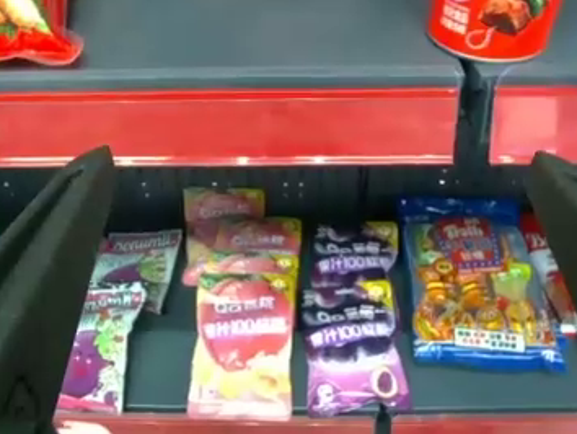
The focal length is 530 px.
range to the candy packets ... 62.2 cm
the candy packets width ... 11.1 cm
